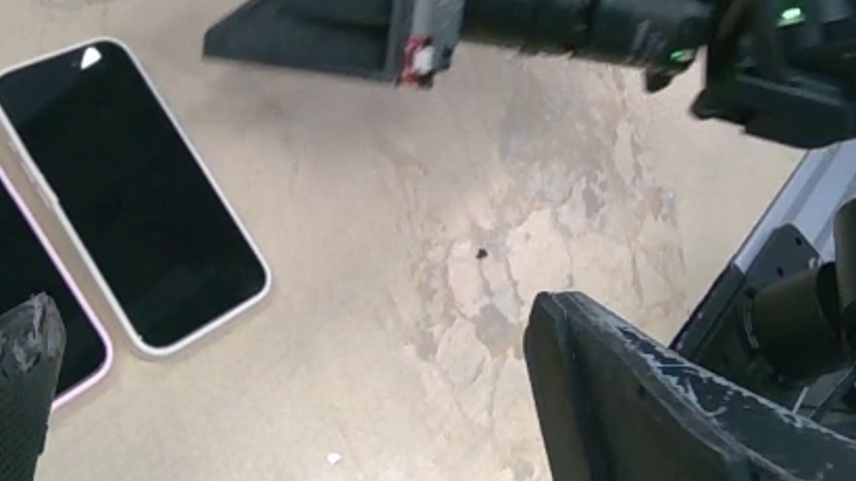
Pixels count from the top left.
I need to know whether the white phone at (128, 186) is too wide for fingers that open to 4in. Is it?

no

left or right: which way must the white phone at (128, 186) shift to be centred horizontally in the frame?

right

